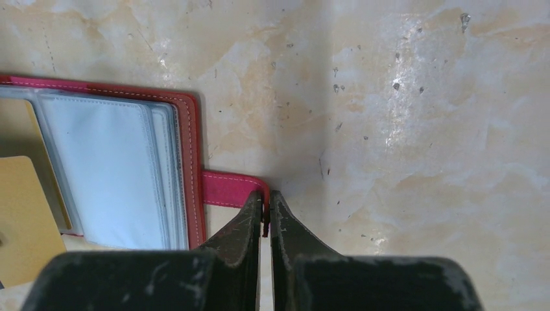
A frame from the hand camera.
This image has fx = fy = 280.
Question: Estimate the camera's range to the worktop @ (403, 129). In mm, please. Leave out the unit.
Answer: 124

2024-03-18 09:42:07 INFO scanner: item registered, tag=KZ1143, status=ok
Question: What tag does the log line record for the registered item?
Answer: The log line records the tag KZ1143.

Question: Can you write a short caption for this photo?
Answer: A robot gripper closes on the strap of a stitched, wallet-like item lying on a marbled surface.

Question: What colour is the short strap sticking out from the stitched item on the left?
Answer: The strap is a pinkish red.

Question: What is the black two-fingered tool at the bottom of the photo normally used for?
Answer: It is normally used for gripping and moving objects.

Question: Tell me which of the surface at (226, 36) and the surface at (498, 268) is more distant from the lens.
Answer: surface at (498, 268)

